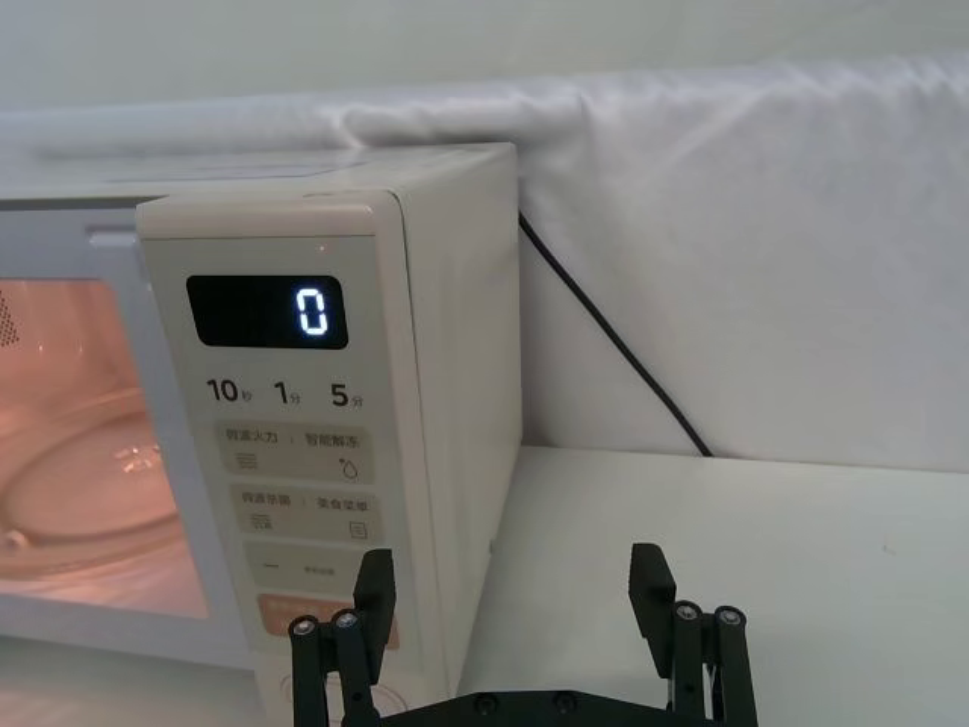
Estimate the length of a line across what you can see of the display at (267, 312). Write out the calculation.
Actual size ≈ 2.3 cm
Endpoints: (267, 276), (267, 347)
Size in pixels = 347 - 276 = 71 px
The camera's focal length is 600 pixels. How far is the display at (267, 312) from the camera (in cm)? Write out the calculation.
Depth = focal length * actual size / size in pixels = 600 * 2.3 / 71 = 19.4 cm
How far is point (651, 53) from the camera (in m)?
0.494
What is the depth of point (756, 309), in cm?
43.7
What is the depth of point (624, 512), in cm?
43.5
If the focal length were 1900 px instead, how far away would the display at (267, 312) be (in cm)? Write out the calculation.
Depth = focal length * actual size / size in pixels = 1900 * 2.3 / 71 = 61.5 cm
